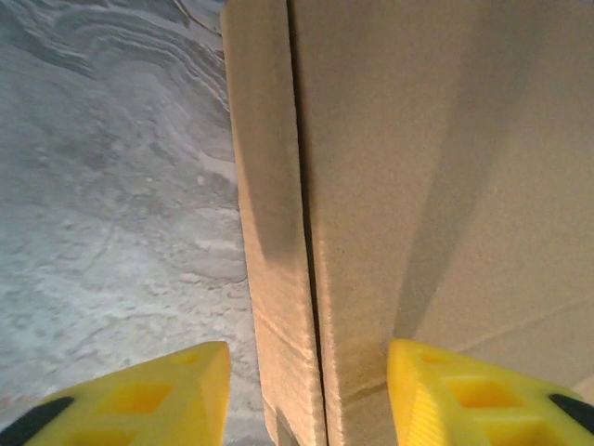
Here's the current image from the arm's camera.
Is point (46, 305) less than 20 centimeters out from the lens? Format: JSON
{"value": true}
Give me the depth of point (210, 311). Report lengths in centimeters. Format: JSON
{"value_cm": 11.9}
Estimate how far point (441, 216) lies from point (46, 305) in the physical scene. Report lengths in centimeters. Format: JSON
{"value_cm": 11.0}
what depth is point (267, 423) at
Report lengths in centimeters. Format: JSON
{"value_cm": 13.2}
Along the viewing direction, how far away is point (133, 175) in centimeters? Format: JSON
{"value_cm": 10.3}
